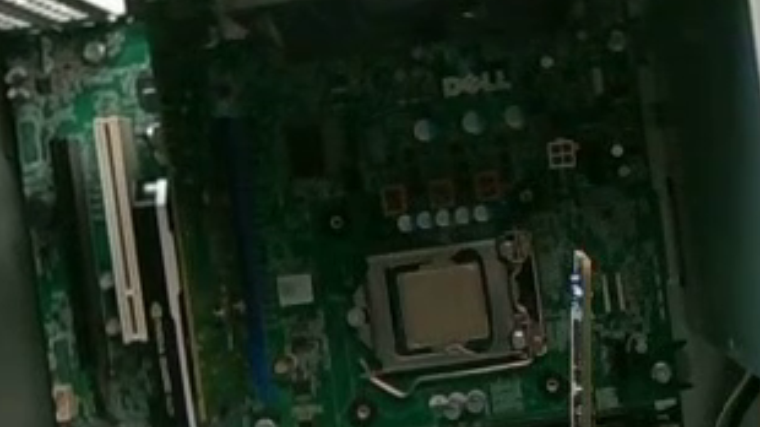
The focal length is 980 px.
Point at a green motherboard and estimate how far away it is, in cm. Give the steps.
Position in the image: (327, 276)
Opposite edges: (48, 336), (668, 262)
Size in the image = sqrt((668 - 48)^2 + (336 - 262)^2) = 624 px
Actual size ≈ 24.4 cm
Distance from the camera = focal length * actual size / size in the image = 980 * 24.4 / 624 = 38.3 cm
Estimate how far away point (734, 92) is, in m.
0.27
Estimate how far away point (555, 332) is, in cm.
38.2
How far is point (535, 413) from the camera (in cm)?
38.2
